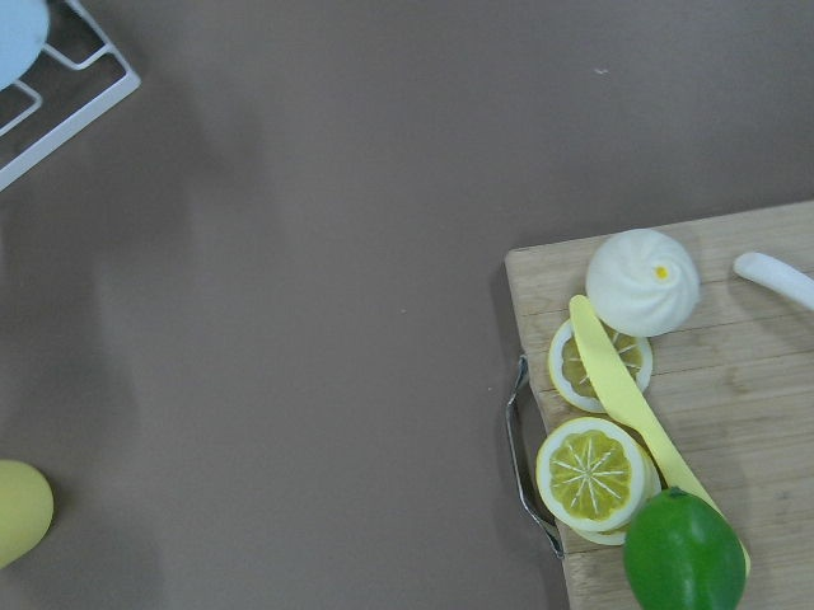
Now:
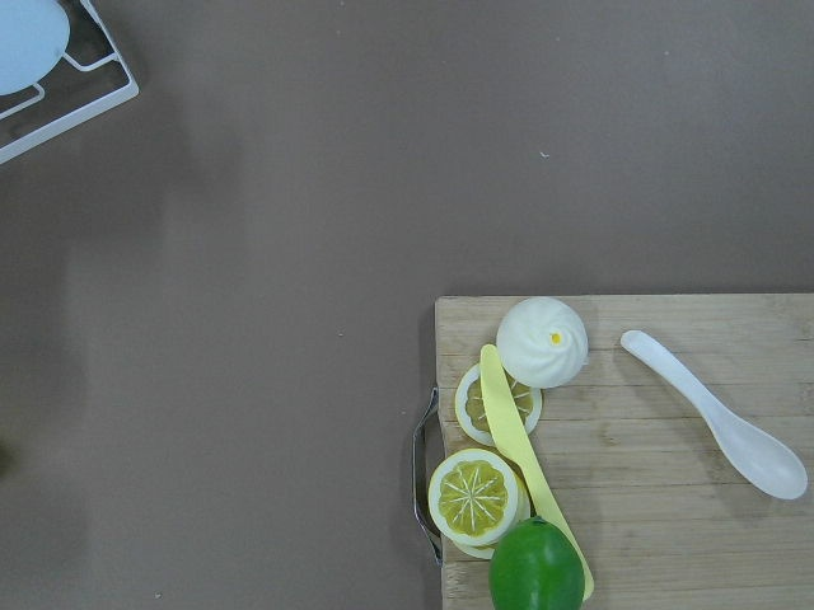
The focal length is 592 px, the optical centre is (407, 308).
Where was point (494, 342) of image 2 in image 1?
[583, 292]
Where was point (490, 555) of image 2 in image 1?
[621, 540]
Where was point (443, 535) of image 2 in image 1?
[560, 523]
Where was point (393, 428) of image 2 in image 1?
[481, 409]
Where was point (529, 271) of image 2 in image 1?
[610, 206]
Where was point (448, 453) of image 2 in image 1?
[550, 427]
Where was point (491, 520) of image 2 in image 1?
[616, 498]
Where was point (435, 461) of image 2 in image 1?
[536, 439]
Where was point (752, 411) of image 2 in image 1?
out of view
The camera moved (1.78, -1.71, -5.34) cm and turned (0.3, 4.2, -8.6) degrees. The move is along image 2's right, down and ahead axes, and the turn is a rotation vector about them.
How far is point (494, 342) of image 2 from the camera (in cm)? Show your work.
Match in image 1: (583, 292)
Lens distortion: small
Corrected for the turn = (583, 292) rotated by (-0.3, -4.2, 8.6) degrees = (537, 318)
Shift in x = 537 - 494 = 43 px
Pixels from centre = 537 - 407 = 130 px
Depth = (focal length × move right - pixels from centre × move ahead) / shift = (592 × 1.78 - 130 × (-5.34)) / 43 = (1053.76 - (-694.2)) / 43 = 1747.96 / 43 = 40.7 cm
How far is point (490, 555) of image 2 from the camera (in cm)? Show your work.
Match in image 1: (621, 540)
Lens distortion: small
Corrected for the turn = (621, 540) rotated by (-0.3, -4.2, 8.6) degrees = (537, 564)
Shift in x = 537 - 490 = 47 px
Pixels from centre = 537 - 407 = 130 px
Depth = (focal length × move right - pixels from centre × move ahead) / shift = (592 × 1.78 - 130 × (-5.34)) / 47 = (1053.76 - (-694.2)) / 47 = 1747.96 / 47 = 37.2 cm
